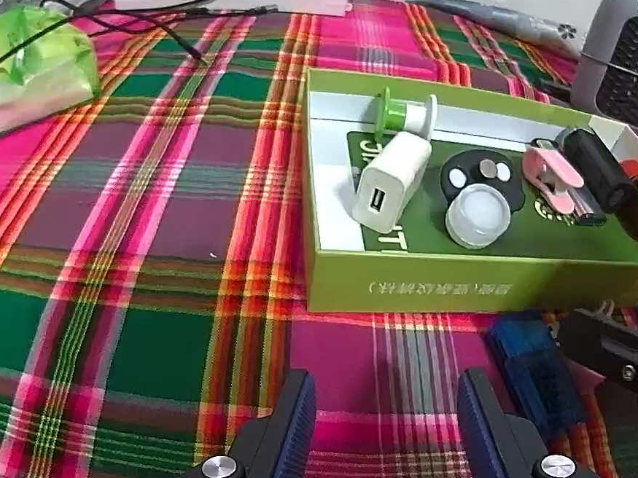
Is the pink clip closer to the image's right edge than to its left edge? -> yes
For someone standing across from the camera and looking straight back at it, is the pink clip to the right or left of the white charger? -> left
